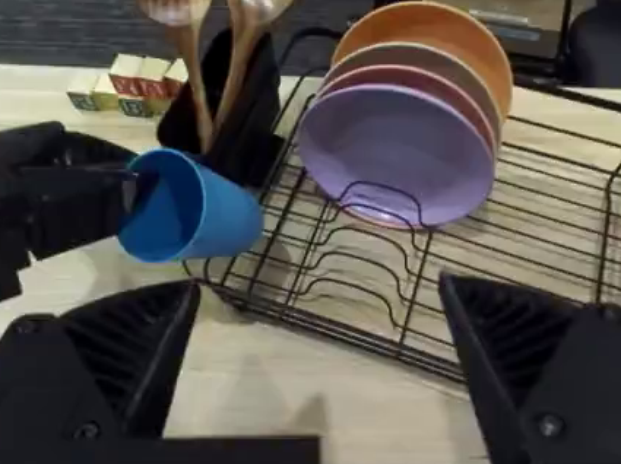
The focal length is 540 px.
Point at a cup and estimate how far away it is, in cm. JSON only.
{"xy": [209, 222], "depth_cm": 34.2}
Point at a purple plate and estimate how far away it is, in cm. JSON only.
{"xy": [395, 152], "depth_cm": 48.3}
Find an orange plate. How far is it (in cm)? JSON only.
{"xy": [414, 21], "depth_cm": 48.2}
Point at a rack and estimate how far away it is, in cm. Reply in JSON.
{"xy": [336, 276], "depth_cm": 52.2}
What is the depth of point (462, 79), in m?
0.435
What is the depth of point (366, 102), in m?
0.442
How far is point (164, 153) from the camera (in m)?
0.354
